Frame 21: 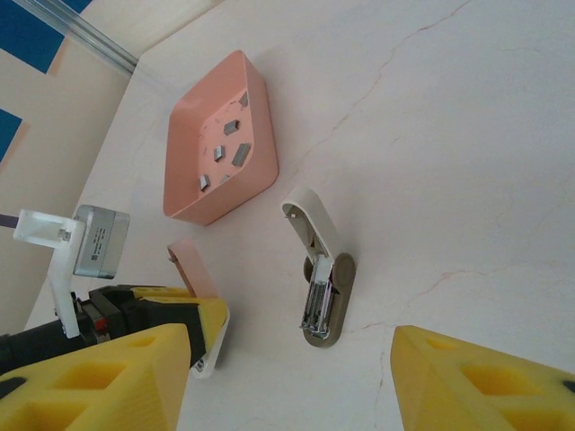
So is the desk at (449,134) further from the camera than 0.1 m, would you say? yes
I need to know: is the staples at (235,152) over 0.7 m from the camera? no
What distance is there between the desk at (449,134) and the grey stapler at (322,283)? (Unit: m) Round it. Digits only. 0.14
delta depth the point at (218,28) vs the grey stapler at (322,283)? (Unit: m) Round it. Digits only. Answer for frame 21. 0.33
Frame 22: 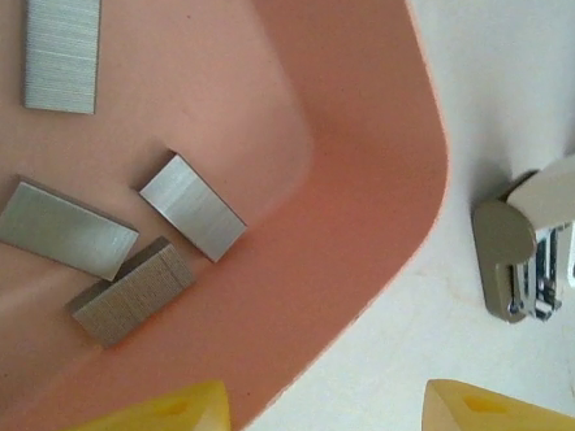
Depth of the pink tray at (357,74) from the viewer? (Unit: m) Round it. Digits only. 0.11
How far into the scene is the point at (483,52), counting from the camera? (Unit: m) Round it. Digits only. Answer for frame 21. 0.25
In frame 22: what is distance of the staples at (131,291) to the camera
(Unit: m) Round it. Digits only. 0.12
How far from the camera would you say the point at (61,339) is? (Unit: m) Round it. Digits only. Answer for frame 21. 0.21
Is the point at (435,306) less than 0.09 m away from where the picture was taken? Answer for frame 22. no
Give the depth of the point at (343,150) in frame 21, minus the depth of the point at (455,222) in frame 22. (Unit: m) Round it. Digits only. 0.12
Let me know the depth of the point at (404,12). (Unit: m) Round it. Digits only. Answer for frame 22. 0.09
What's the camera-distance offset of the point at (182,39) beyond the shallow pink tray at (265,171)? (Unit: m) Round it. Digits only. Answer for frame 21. 0.34
